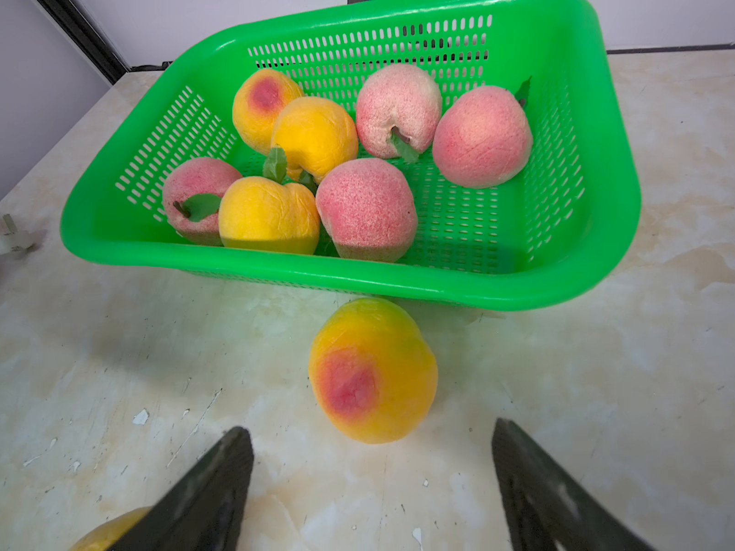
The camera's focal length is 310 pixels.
With 3 inches more along my pointing direction, would I still be short of the green basket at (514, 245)? True or false? -> true
Sideways adjustment for the green basket? [inches] -> right 4.4
